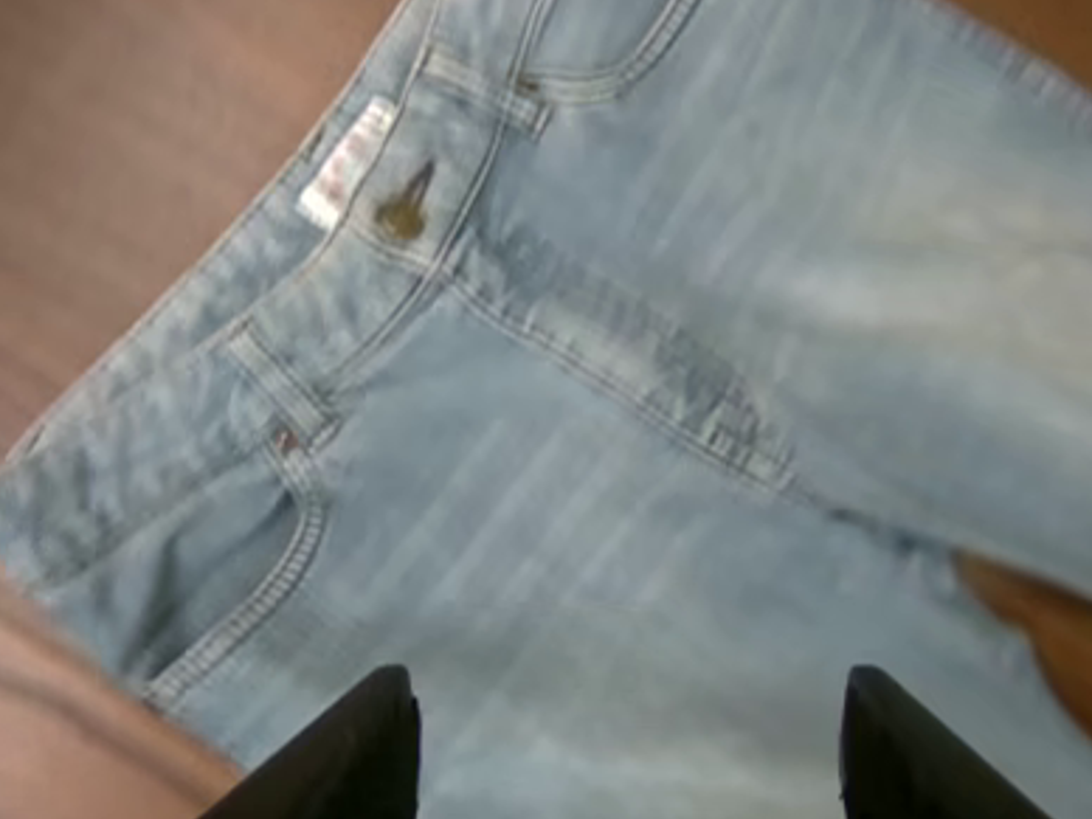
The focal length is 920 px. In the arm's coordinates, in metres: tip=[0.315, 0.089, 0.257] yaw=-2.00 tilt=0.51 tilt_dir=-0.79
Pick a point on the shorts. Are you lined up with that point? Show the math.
Shorts: at (713, 305)
Going straight down, the gripper lands at: (499, 485)
Error right in the picture ≈ 0.087 m
Error up in the picture ≈ 0.075 m
Picture right, in the arm's axes = (cos(yaw), sin(yaw)) = (cos(-2.00), sin(-2.00)) = (-0.416, -0.909)
Picture up, in the arm's axes = (-sin(yaw), cos(yaw)) = (0.909, -0.416)
Move = error right · picture right + error up · picture up = 0.087 · (-0.416, -0.909) + 0.075 · (0.909, -0.416) = (0.032, -0.110) m
Goal = tip + move = (0.315, 0.089) + (0.032, -0.110) = (0.347, -0.021) m
Distance to move = √(0.032² + (-0.110)²) = 0.115 m
Lined up (within 0.02 m)? 0.115 ≥ 0.02, so no
